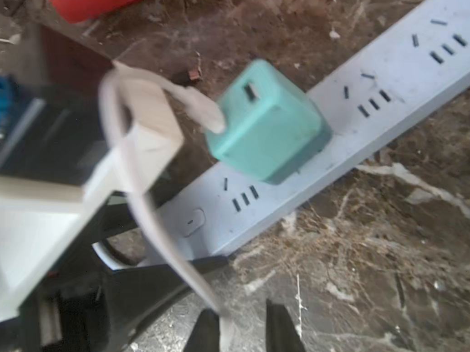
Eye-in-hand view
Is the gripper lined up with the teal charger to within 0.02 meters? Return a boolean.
False
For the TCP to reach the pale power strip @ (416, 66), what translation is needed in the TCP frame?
It's 0.089 meters to the right, 0.053 meters up and 0.097 meters forward.
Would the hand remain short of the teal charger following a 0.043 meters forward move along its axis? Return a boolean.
True
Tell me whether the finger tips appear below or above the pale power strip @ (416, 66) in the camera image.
In the camera image, the finger tips are below the pale power strip @ (416, 66).
